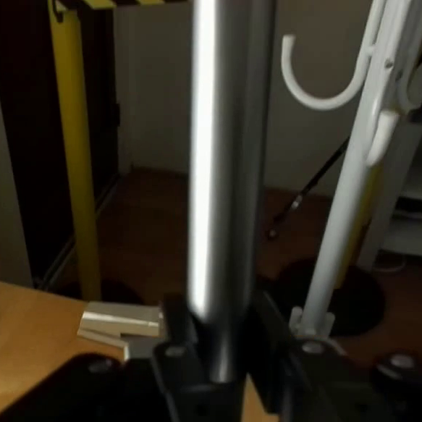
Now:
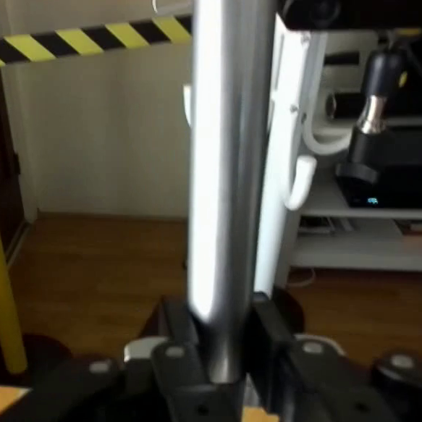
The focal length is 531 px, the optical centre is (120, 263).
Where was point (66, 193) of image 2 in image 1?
[160, 149]
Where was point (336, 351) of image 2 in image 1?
on the gripper
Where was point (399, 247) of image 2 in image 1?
out of view
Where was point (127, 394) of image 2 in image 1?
on the gripper
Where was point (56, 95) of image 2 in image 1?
[164, 49]
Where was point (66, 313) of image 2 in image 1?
[144, 263]
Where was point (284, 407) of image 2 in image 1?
on the gripper
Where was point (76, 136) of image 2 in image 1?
[178, 92]
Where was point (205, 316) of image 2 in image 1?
moved
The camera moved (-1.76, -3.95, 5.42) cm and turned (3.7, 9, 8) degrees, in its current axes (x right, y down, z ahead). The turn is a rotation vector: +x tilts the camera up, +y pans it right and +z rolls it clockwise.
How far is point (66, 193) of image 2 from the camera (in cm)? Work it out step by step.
Same point in image 1: (160, 149)
Lens distortion: small
Without the rotation = (160, 149) rotated by (-3.7, -9, -8) degrees = (63, 186)
Shift in y = 186 - 193 = -7 px, too small to triangulate
Depth by eye ~ 224.3 cm
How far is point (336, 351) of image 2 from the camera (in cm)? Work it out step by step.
Same point in image 1: it moves with the camera, so can't triangulate
Depth by eye ~ 12.8 cm
